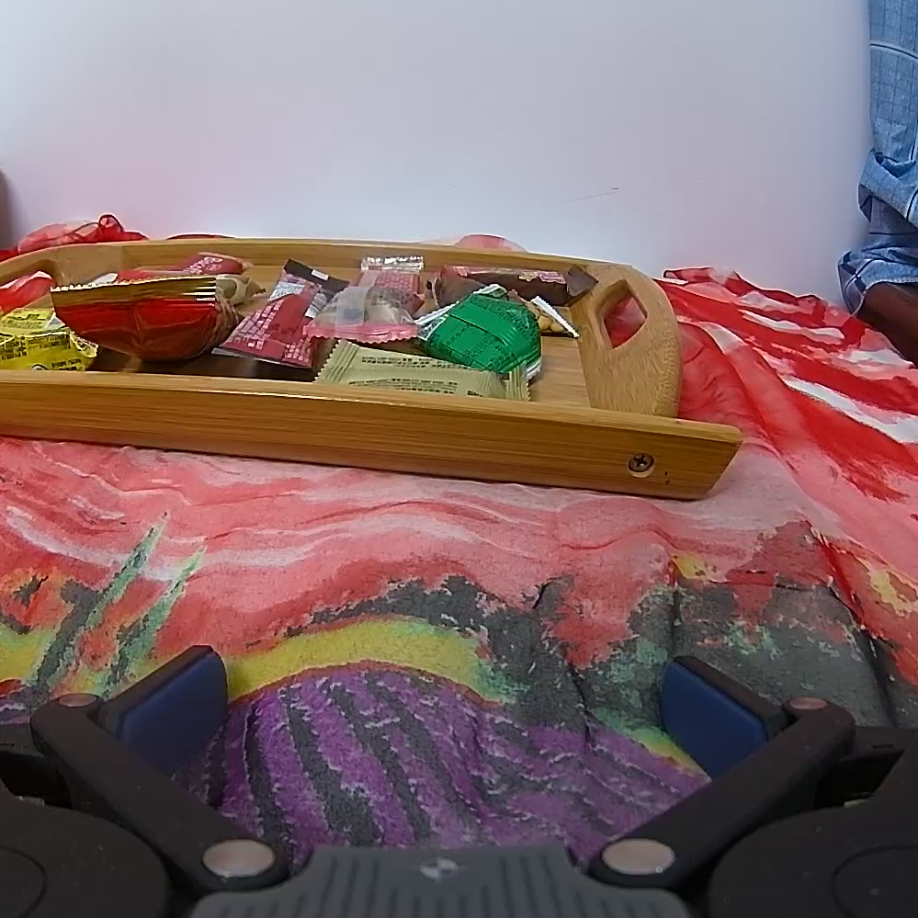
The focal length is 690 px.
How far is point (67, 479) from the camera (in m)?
0.21
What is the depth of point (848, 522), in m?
0.21
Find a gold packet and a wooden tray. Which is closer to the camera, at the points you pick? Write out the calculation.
Gold packet: pixel (355, 365), depth ≈ 24.9 cm
Wooden tray: pixel (599, 426), depth ≈ 20.2 cm
Depths: 20.2 < 24.9
Closer to the camera: wooden tray
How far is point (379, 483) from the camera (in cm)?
21.6
